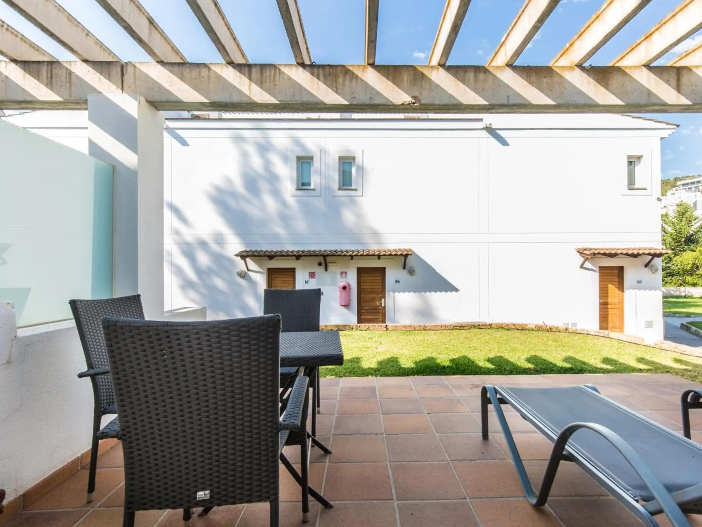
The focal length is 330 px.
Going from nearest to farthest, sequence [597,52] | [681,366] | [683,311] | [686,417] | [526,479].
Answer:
[526,479] < [686,417] < [597,52] < [681,366] < [683,311]

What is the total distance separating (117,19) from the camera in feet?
8.82

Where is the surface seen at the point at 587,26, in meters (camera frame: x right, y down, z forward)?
(2.04, -2.04, 2.83)

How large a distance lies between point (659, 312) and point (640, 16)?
10929 mm

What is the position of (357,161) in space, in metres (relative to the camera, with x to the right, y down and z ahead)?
(0.19, -3.13, 10.31)

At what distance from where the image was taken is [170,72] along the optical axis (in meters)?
3.16

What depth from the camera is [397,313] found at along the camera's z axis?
10445 millimetres

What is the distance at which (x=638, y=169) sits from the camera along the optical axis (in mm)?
10410

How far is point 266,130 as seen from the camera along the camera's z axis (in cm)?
1036

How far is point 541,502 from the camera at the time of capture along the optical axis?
1838 mm

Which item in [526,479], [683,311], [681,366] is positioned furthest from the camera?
[683,311]

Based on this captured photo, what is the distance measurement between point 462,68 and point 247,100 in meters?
2.06

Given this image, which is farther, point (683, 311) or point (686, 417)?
point (683, 311)

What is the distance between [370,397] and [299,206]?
7.71 metres

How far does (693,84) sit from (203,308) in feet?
18.7

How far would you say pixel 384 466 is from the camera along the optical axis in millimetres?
2324

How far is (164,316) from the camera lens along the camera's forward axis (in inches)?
135

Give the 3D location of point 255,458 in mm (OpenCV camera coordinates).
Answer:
(-384, 781, 1346)

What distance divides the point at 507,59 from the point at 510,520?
11.5 ft

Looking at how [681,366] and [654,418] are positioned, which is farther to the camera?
[681,366]

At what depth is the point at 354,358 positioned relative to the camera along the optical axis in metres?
5.41

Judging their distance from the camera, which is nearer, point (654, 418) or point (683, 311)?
point (654, 418)

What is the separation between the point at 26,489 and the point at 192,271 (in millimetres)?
8989
